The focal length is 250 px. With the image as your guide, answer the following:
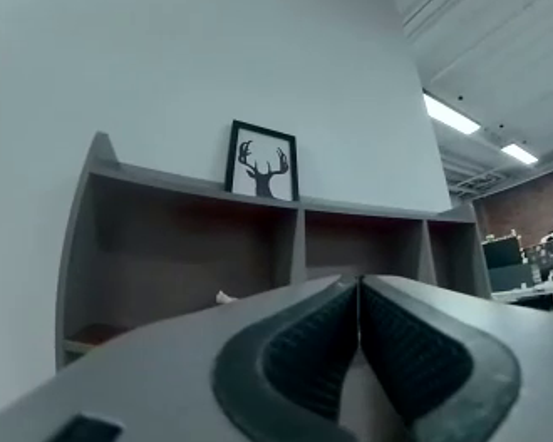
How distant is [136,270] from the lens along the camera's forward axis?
430 mm

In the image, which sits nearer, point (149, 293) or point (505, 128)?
point (149, 293)

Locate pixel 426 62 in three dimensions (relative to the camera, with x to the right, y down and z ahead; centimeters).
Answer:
(127.9, -136.2, 164.1)

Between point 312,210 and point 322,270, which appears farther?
point 322,270

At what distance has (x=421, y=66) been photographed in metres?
1.69

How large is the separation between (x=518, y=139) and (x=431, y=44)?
2.72 metres

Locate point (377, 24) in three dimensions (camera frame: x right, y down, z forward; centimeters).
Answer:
(44.0, -92.4, 88.2)

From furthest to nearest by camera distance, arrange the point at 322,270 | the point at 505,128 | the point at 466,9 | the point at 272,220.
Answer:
the point at 505,128, the point at 466,9, the point at 322,270, the point at 272,220

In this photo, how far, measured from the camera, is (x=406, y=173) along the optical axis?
713 millimetres

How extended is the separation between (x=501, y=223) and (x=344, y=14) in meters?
5.30

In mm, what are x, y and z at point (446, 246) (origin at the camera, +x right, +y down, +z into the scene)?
(511, 108, 683)

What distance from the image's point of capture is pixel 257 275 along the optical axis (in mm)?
498

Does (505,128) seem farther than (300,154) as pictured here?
Yes

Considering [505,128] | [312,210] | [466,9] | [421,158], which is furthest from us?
[505,128]

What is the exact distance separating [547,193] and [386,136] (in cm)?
513.7

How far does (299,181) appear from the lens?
57.1cm

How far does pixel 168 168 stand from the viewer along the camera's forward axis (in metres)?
0.48

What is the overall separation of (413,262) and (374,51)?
33.09 inches

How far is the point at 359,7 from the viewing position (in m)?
0.86

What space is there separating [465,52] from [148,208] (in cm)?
247.4

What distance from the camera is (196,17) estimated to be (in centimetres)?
55.1

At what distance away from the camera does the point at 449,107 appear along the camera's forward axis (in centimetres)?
165.0

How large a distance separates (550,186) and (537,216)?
0.65 meters
